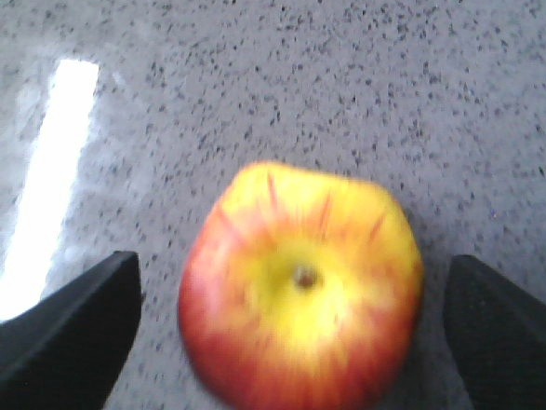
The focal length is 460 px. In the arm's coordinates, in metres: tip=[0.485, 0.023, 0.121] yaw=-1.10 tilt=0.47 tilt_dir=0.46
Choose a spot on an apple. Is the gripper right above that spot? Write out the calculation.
Apple: at (300, 288)
Where the gripper would land: (296, 283)
Offset right in the image ≈ 0.000 m
Offset up in the image ≈ -0.001 m
Image right, in the arm's axes = (cos(yaw), sin(yaw)) = (cos(-1.10), sin(-1.10)) = (0.454, -0.891)
Image up, in the arm's axes = (-sin(yaw), cos(yaw)) = (0.891, 0.454)
Move = offset right · image right + offset up · image up = 0.000 · (0.454, -0.891) + (-0.001) · (0.891, 0.454) = (-0.001, 0.000) m
Target = tip + move = (0.485, 0.023) + (-0.001, 0.000) = (0.484, 0.023) m
Distance to move = √((-0.001)² + 0.000²) = 0.001 m
Lined up (within 0.02 m)? 0.001 < 0.02, so yes
